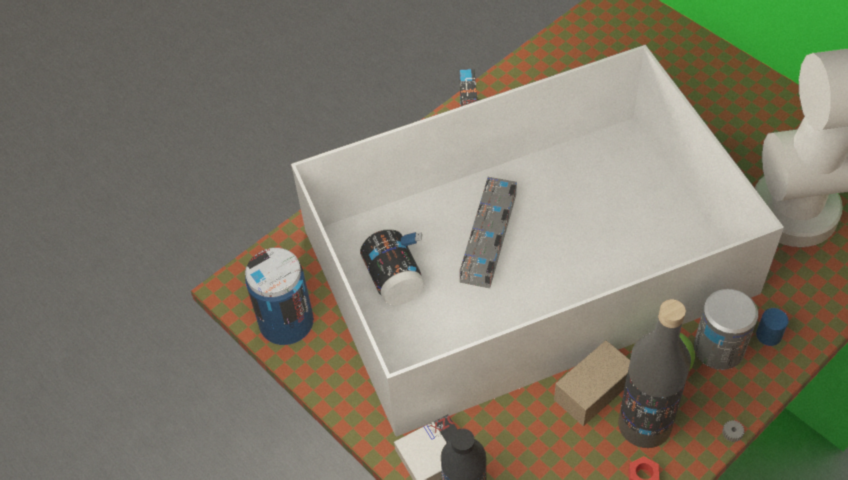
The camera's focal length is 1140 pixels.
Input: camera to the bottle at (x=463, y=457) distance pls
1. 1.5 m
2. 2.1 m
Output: 1
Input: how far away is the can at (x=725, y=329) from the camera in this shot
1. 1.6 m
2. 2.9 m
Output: 1
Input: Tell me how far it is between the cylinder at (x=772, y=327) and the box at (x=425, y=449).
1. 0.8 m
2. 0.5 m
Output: 2
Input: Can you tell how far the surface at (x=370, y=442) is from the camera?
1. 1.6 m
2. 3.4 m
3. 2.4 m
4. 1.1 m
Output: 1
